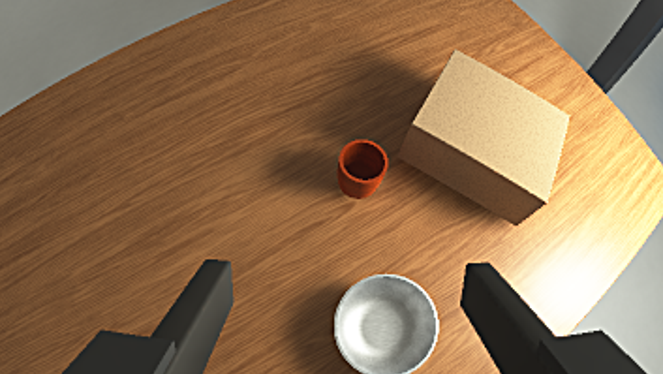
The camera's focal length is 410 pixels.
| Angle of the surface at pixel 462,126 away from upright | 90° |
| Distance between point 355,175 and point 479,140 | 16.5 cm |
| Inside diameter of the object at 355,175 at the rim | 5.1 cm |
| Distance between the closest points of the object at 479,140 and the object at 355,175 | 3.8 cm |
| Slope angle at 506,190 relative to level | 89° |
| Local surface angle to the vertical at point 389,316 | 90° |
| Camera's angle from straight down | 26° |
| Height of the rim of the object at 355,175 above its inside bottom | 4.8 cm |
